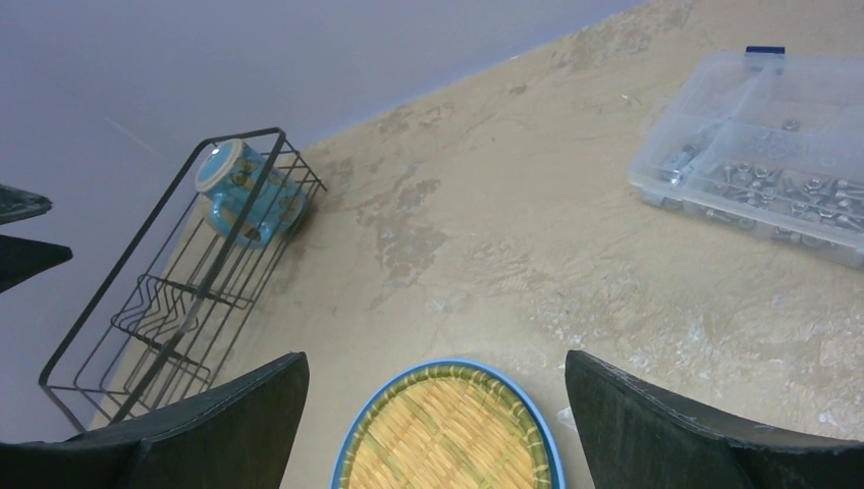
Q1. Give the distance from the end effector fingertips to the yellow woven plate at (445, 433). [millimeters] Format: JSON
A1. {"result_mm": 230}

